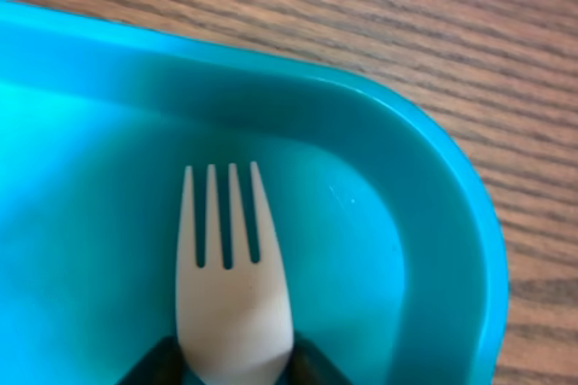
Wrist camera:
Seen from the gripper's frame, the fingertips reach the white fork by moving 0 cm right, 2 cm up and 0 cm back.
